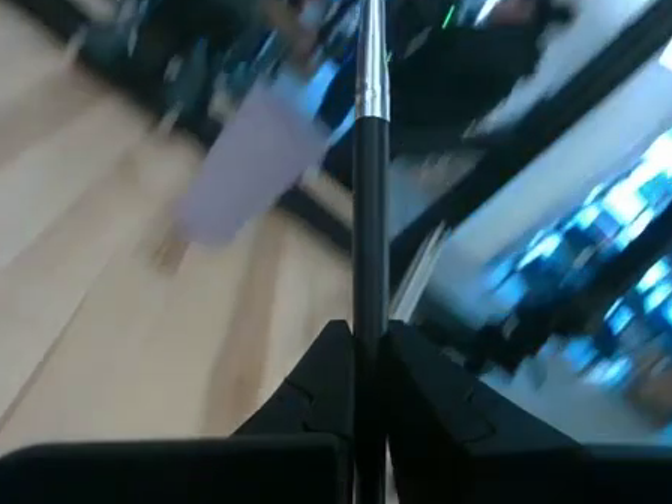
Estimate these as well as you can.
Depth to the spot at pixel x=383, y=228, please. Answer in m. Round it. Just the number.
0.10
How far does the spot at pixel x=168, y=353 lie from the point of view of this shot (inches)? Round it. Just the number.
12
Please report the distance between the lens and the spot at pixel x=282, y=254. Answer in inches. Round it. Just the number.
20
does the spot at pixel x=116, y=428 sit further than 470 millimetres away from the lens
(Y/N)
N.
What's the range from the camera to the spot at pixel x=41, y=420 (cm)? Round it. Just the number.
23
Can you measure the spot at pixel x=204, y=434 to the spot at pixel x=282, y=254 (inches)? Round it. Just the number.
10
